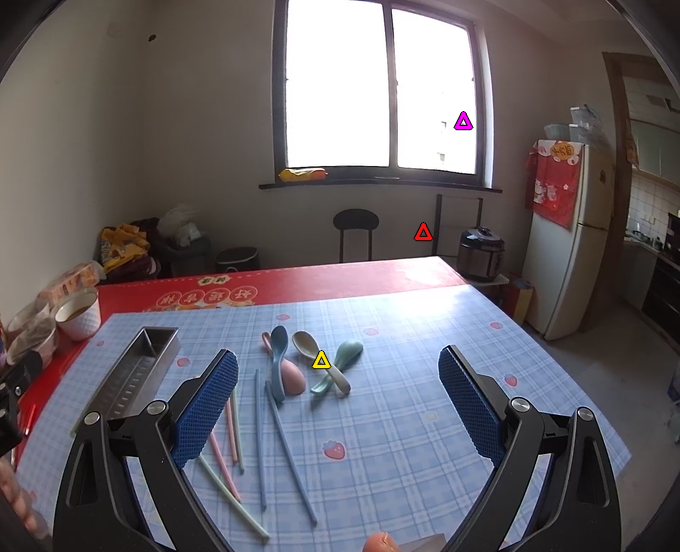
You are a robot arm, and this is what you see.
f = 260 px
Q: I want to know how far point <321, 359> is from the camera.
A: 15.4 inches from the camera.
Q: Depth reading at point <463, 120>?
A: 55.5 inches.
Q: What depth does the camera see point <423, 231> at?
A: Maybe 60.7 inches.
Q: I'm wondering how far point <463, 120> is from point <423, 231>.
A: It's about 35.2 inches.
